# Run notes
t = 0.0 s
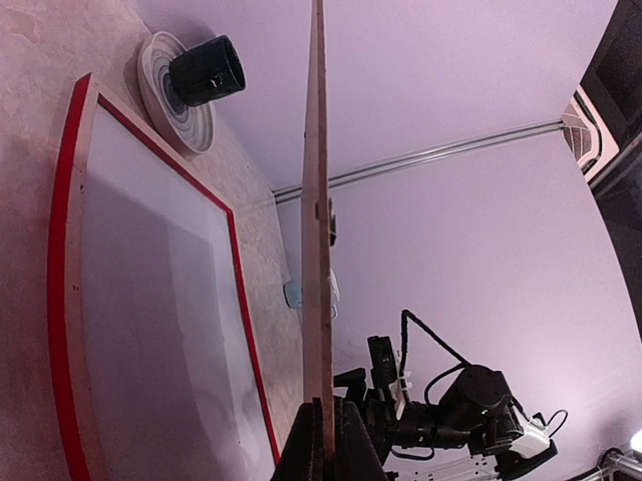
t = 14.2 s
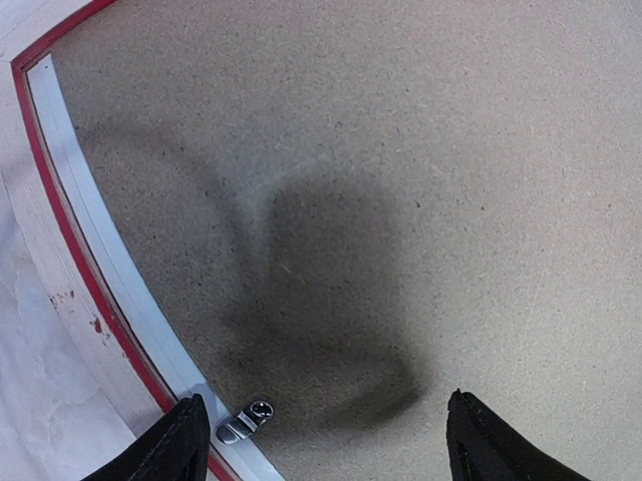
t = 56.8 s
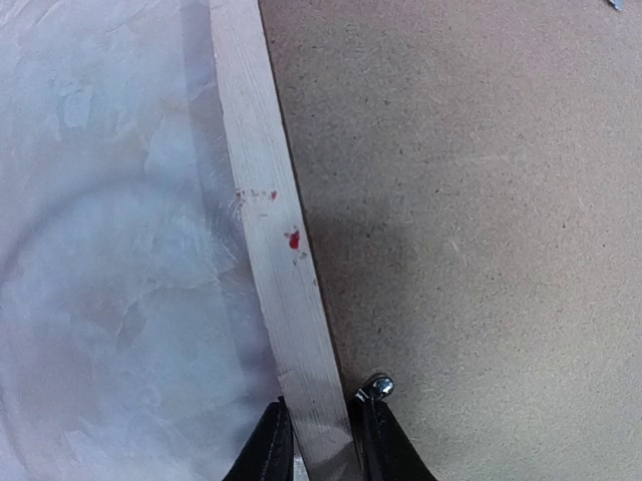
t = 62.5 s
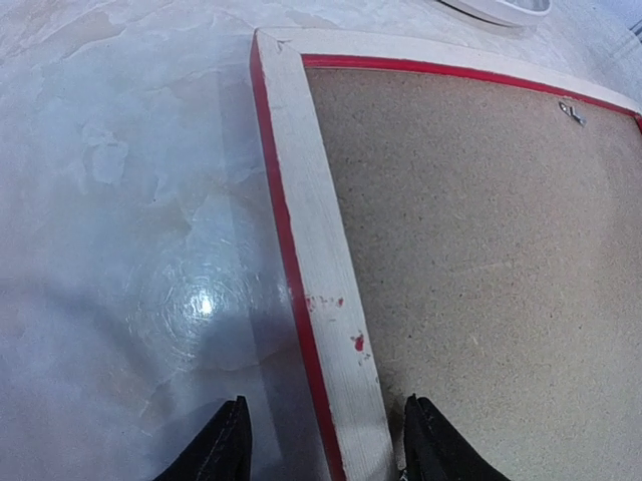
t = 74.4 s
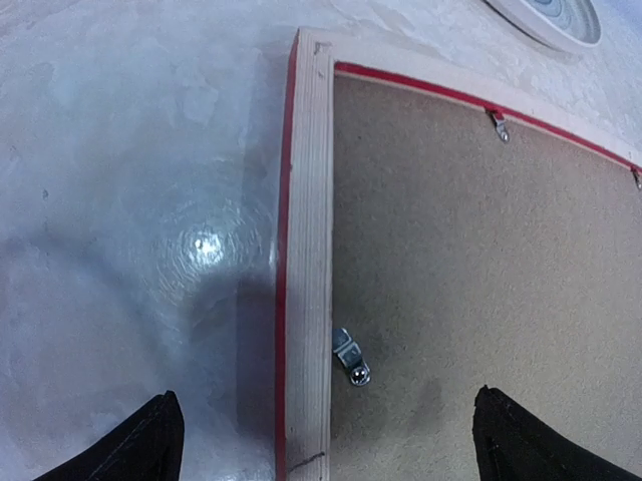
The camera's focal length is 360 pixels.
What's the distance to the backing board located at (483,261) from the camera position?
140 mm
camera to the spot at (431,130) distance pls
143 mm
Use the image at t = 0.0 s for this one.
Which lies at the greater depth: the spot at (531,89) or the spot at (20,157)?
the spot at (531,89)
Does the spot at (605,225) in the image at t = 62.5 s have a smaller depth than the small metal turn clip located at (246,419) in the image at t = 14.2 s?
no
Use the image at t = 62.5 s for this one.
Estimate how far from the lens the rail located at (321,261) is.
97 mm
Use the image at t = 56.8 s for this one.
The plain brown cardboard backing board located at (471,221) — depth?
103 mm
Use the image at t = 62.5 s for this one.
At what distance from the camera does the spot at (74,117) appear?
108 mm
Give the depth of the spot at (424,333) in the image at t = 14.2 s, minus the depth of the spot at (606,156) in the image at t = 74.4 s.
-78 mm
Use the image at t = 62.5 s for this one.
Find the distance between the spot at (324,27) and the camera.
151 mm
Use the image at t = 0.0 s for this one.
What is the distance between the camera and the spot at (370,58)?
603 mm
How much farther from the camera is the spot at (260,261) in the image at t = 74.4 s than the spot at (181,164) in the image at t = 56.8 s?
20 mm
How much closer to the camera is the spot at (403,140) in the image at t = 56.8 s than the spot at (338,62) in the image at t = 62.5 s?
29 mm
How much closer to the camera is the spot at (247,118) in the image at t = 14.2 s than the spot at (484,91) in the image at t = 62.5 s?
55 mm
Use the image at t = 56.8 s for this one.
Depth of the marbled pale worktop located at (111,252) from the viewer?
104 mm
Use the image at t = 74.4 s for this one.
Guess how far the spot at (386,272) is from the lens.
127 mm
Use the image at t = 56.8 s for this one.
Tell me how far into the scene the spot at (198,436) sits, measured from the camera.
103 mm
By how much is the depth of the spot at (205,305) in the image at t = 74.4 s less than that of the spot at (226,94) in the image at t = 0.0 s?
339 mm
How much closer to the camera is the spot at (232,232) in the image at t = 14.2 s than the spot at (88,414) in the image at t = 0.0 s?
66 mm
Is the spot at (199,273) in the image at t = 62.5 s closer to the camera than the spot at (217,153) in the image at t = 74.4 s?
yes
